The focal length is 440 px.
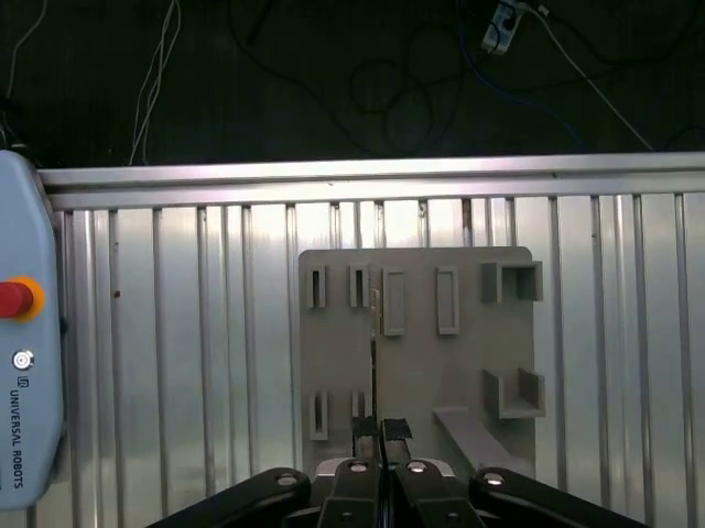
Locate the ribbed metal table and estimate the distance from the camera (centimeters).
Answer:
[177, 364], 38.8 centimeters

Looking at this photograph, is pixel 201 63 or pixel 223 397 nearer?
pixel 223 397

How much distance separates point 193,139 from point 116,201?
0.922 metres

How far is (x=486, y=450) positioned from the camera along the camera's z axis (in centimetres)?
28.1

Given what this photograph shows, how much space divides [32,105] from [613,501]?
1577 mm

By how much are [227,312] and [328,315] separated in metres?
0.091

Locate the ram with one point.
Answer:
(375, 356)

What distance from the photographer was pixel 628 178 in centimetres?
39.9

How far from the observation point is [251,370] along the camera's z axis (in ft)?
1.286

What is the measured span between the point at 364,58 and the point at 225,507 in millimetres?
1312

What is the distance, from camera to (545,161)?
15.63 inches

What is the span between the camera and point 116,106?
123.0 centimetres

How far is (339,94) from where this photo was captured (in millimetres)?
1228

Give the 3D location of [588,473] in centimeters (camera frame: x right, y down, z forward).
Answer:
(21.7, 18.5, 39.4)

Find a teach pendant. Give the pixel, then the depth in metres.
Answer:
(24,342), 0.352 metres

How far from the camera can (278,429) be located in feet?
1.275

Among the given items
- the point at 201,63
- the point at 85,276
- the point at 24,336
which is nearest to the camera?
the point at 24,336

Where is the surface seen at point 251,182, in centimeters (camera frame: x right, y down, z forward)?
(-8.9, -8.0, 39.2)

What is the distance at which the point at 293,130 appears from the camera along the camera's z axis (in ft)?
4.025

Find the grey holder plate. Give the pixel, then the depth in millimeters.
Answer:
[413, 331], 385 millimeters

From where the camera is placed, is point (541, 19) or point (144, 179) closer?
point (144, 179)
